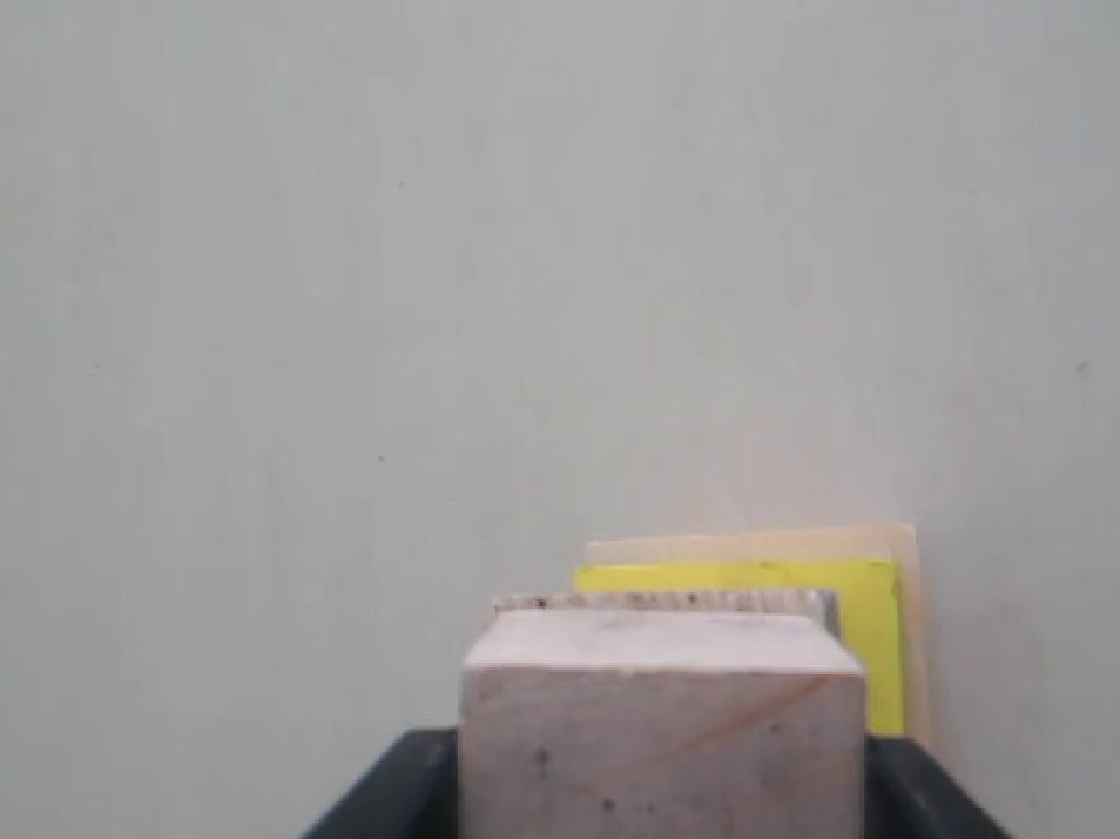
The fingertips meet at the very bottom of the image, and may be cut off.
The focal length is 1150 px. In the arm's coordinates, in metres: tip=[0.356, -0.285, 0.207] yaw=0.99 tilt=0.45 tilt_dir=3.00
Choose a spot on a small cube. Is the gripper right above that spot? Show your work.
Small cube: pixel (665, 762)
Spot straight below the gripper: (674, 819)
Offset right in the image ≈ 0.002 m
Offset up in the image ≈ 0.007 m
Image right, in the arm's axes = (cos(yaw), sin(yaw)) = (cos(0.99), sin(0.99)) = (0.549, 0.836)
Image up, in the arm's axes = (-sin(yaw), cos(yaw)) = (-0.836, 0.549)
Move = offset right × image right + offset up × image up = 0.002 × (0.549, 0.836) + 0.007 × (-0.836, 0.549) = (-0.005, 0.006) m
Target = tip + move = (0.356, -0.285) + (-0.005, 0.006) = (0.351, -0.279) m
Length of the move = √((-0.005)² + 0.006²) = 0.008 m
Lined up (within 0.02 m)? 0.008 < 0.02, so yes
